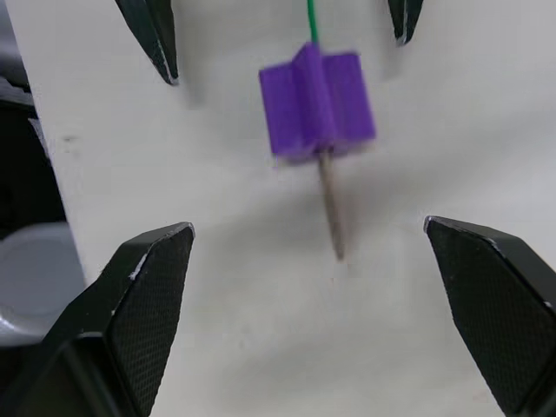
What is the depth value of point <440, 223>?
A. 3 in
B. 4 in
B. 4 in
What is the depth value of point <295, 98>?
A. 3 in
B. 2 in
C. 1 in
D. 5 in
D. 5 in
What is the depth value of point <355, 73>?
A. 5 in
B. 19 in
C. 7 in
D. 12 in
A. 5 in
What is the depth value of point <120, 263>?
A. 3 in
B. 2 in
A. 3 in
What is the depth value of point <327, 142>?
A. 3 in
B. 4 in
B. 4 in
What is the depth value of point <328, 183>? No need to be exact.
5 in.
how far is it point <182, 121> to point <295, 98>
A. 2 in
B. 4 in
A. 2 in
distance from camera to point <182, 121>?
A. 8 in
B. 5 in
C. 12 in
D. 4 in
B. 5 in
